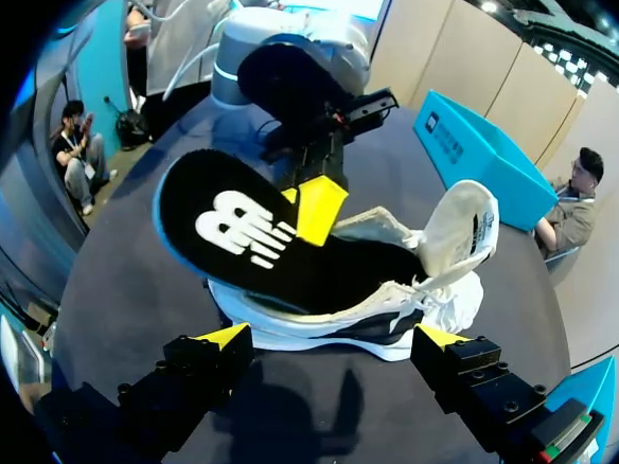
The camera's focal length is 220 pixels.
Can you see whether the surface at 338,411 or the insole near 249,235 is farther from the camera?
the surface at 338,411
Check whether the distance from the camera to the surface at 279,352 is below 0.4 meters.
yes
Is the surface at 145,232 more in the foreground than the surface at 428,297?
no
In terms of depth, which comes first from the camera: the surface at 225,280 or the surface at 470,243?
the surface at 225,280
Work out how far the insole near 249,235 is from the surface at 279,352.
about 0.141 meters
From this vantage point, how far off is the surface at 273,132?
about 0.196 meters
